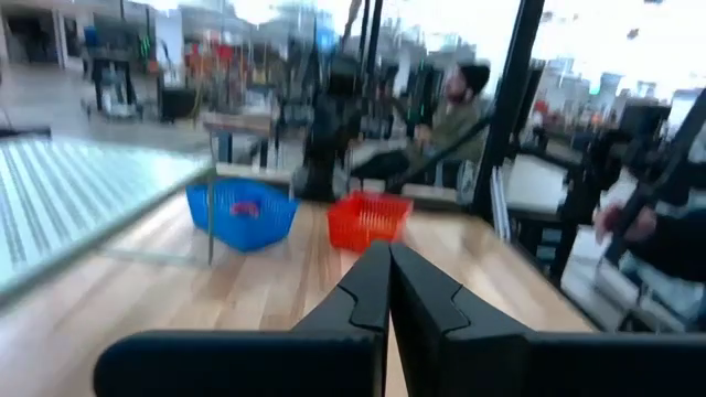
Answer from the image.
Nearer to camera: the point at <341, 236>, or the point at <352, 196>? the point at <341, 236>
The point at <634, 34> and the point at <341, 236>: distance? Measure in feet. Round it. approx. 9 ft
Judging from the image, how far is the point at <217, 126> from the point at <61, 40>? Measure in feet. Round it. approx. 10 ft
